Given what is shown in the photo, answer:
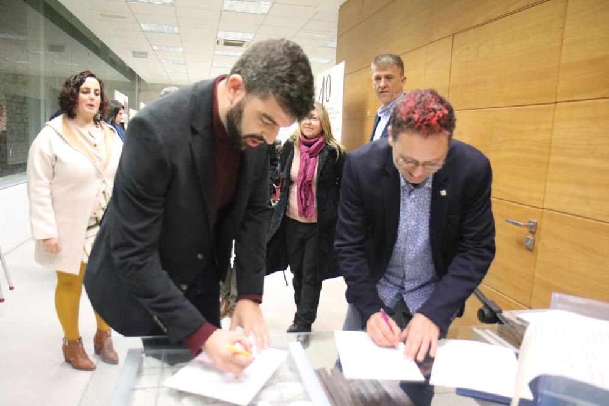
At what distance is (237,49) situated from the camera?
9492mm

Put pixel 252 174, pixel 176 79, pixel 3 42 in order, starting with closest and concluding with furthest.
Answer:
pixel 252 174 < pixel 3 42 < pixel 176 79

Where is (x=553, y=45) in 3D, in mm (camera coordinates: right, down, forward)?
(1324, -837, 2217)

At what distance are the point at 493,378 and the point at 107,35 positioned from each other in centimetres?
1003

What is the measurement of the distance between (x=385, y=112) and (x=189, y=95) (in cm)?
226

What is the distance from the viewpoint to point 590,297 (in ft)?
6.49

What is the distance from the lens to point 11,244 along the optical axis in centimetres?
451

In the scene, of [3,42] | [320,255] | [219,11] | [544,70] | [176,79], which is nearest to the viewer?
[544,70]

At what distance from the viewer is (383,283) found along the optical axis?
4.41ft

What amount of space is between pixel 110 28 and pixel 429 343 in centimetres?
921

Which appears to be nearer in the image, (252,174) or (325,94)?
(252,174)

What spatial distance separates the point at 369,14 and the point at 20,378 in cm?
460

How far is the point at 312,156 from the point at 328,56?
7600 mm

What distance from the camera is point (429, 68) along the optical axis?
3.38 m

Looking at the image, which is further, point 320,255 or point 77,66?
point 77,66

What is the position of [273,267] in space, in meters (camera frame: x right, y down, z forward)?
(-0.22, 0.46, 2.96)

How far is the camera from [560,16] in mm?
2178

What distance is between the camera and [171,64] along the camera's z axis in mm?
12336

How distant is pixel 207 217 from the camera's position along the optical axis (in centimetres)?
100

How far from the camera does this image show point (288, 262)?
117 inches

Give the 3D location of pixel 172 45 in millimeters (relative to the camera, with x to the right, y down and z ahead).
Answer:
(-3018, -3594, 9516)

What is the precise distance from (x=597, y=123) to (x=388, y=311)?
147cm

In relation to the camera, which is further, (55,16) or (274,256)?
(55,16)
